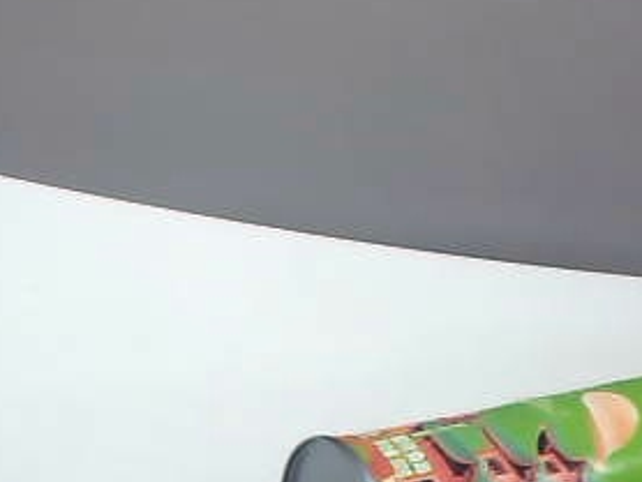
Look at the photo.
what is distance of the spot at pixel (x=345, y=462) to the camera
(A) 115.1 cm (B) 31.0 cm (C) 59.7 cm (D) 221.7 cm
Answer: B
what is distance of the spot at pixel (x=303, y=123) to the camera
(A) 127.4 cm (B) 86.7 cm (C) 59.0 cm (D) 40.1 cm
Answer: B
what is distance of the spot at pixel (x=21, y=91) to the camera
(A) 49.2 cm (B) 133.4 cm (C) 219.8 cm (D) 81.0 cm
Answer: D
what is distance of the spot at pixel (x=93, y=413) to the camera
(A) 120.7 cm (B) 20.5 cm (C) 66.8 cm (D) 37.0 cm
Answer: D
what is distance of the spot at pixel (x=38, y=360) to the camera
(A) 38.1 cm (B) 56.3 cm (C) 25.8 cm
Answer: A
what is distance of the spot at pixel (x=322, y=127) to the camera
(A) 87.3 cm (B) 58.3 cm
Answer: A
